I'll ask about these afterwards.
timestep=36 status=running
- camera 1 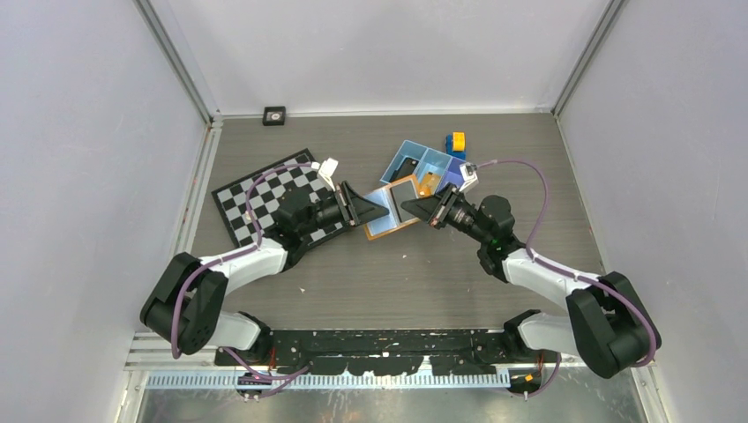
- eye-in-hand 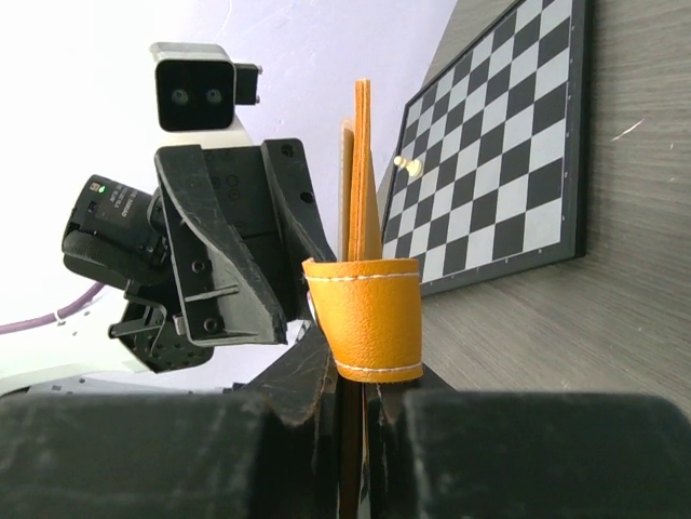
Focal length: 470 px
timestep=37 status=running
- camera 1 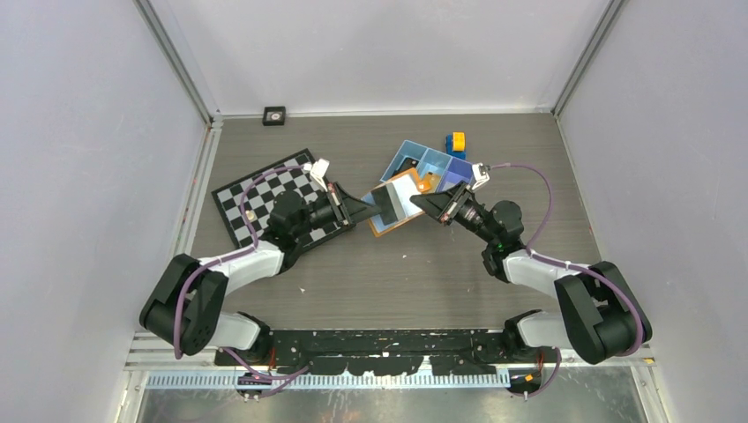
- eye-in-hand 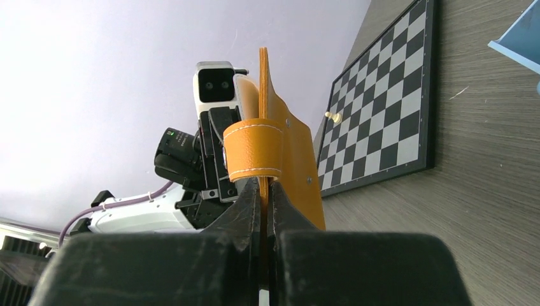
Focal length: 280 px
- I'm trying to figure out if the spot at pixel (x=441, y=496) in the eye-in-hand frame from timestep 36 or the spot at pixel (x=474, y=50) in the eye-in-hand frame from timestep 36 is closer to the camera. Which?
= spot at pixel (x=441, y=496) in the eye-in-hand frame from timestep 36
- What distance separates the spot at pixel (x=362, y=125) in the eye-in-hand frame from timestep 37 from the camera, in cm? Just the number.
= 48.7
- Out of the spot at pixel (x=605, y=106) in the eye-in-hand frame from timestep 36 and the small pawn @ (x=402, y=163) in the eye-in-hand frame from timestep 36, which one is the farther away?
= small pawn @ (x=402, y=163) in the eye-in-hand frame from timestep 36
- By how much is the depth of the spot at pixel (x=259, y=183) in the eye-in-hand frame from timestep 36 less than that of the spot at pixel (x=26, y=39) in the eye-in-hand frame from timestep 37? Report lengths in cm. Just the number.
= 42.2
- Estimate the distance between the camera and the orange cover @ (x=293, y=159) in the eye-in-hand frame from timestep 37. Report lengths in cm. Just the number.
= 15.2
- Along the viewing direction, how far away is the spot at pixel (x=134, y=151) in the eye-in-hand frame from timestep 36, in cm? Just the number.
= 70.0
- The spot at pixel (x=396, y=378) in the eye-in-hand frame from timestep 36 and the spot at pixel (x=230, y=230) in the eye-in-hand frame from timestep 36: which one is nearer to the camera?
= spot at pixel (x=396, y=378) in the eye-in-hand frame from timestep 36
